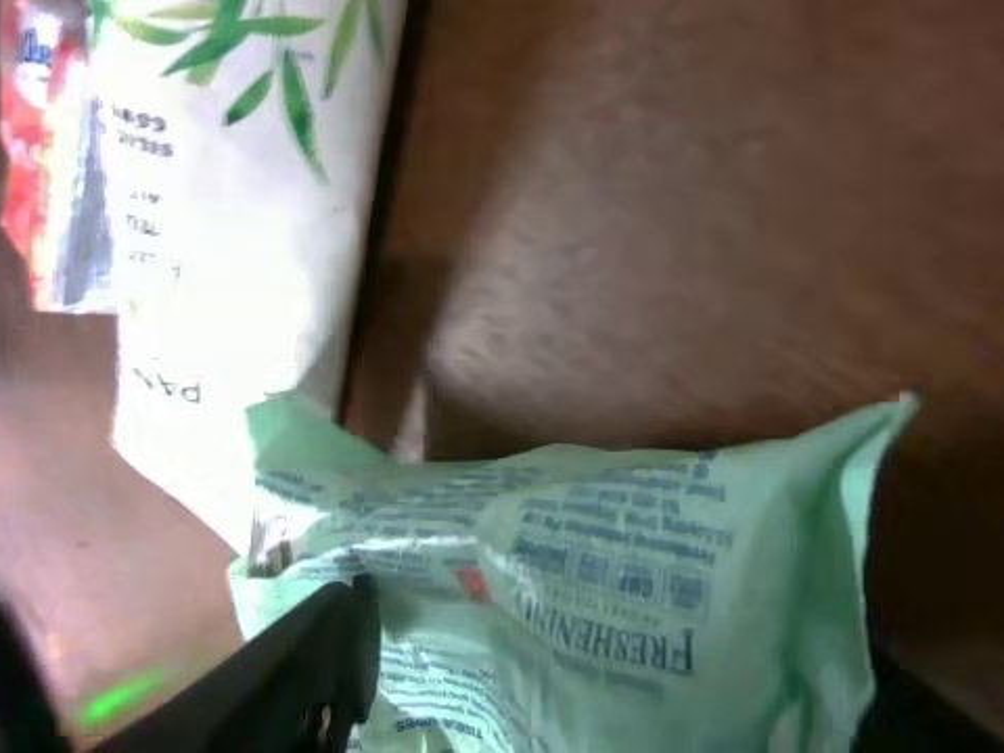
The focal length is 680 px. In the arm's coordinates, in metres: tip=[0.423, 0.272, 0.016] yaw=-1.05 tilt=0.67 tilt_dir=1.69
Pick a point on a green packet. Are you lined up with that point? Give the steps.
Green packet: pixel (586, 586)
Spot straight below the gripper: (557, 623)
Gap right in the picture ≈ 0.011 m
Gap up in the picture ≈ 0.012 m
Picture right, in the arm's axes = (cos(yaw), sin(yaw)) = (cos(-1.05), sin(-1.05)) = (0.498, -0.867)
Picture up, in the arm's axes = (-sin(yaw), cos(yaw)) = (0.867, 0.498)
Move = gap right * picture right + gap up * picture up = 0.011 * (0.498, -0.867) + 0.012 * (0.867, 0.498) = (0.016, -0.004) m
New position = tip + move = (0.423, 0.272) + (0.016, -0.004) = (0.439, 0.268) m
Distance to move = sqrt(0.016^2 + (-0.004)^2) = 0.016 m
Lined up (within 0.02 m)? 0.016 < 0.02, so yes
